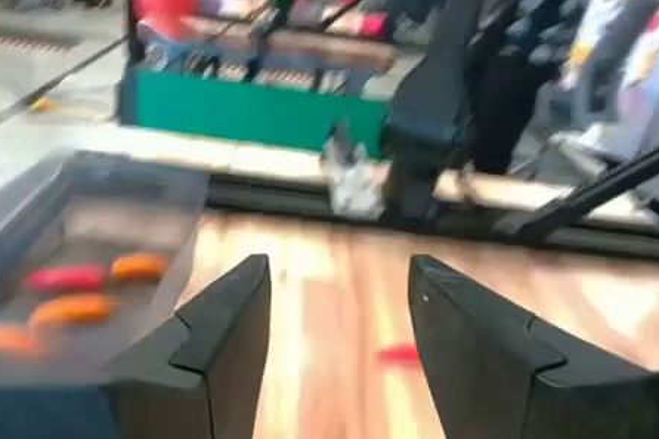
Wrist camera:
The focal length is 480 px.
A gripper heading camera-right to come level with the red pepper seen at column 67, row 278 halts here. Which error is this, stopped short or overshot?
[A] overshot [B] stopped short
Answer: A
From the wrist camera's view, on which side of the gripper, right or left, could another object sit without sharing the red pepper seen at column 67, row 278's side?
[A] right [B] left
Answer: A
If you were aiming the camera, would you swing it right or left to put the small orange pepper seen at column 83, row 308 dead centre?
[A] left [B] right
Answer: A
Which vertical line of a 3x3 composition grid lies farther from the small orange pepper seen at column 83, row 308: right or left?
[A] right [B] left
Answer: A
